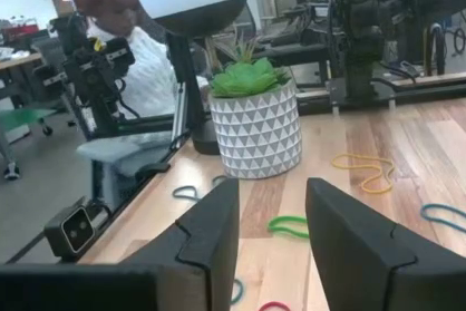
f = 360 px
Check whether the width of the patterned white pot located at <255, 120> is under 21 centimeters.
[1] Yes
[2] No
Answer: 1
